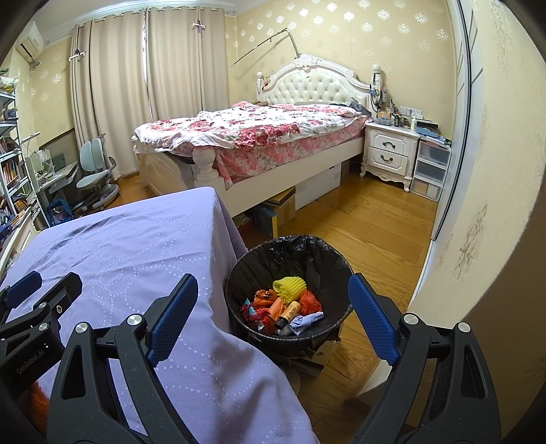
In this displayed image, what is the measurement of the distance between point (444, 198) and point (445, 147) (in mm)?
504

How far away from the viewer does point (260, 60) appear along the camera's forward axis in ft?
8.350

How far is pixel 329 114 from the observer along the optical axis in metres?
1.462

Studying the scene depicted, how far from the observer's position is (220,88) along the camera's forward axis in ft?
9.408

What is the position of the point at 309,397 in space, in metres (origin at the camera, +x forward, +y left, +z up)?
(0.519, -0.119, -0.596)

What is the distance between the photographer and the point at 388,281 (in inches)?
35.78

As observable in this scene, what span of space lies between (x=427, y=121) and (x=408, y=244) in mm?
1274

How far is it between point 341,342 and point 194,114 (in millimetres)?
3299

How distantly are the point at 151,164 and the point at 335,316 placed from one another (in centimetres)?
181.6

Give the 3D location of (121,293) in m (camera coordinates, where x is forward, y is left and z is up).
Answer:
(0.234, 0.222, -0.106)

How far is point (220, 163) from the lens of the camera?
2.639 ft

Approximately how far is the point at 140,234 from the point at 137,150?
6.288 ft

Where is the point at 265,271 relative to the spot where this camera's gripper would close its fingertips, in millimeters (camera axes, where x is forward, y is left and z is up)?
(362, 21, -83)

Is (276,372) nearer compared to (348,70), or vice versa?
(276,372)

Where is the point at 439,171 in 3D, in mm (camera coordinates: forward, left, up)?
(1405, -1465, 434)

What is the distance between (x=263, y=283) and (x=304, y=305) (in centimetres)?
11.8

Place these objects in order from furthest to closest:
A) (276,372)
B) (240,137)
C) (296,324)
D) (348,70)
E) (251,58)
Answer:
(251,58)
(348,70)
(240,137)
(296,324)
(276,372)

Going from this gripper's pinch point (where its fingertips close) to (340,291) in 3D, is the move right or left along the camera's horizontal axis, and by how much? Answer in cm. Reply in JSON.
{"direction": "right", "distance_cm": 13.5}

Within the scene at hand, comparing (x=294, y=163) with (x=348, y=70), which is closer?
(x=294, y=163)

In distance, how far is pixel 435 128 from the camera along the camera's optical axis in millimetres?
1429

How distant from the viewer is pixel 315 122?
1235mm

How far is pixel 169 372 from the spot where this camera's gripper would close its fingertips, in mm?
157

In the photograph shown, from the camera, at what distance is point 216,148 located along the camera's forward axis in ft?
2.557

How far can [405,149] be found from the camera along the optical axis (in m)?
1.503

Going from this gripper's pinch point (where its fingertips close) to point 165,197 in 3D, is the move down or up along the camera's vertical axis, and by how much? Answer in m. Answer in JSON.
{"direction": "up", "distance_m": 0.094}

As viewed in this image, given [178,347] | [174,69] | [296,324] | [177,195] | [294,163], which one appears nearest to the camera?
[178,347]
